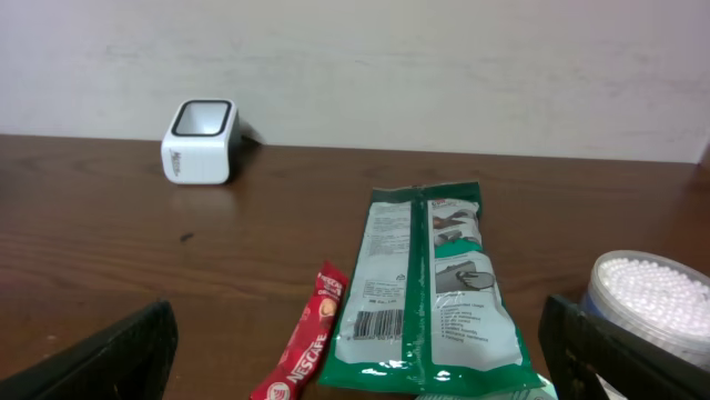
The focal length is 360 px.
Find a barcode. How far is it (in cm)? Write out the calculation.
Position in the image: (378, 323)
Edges: (355, 324), (402, 324)
Size in the image = 402 - 355 = 47 px
Real size: about 3.5 cm
Distance from the camera = focal length * real size / size in the image = 360 * 3.5 / 47 = 26.8 cm
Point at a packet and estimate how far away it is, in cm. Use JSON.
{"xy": [318, 316], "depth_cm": 29.4}
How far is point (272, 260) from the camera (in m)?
0.370
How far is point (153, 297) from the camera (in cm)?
32.3
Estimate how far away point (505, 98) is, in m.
0.573
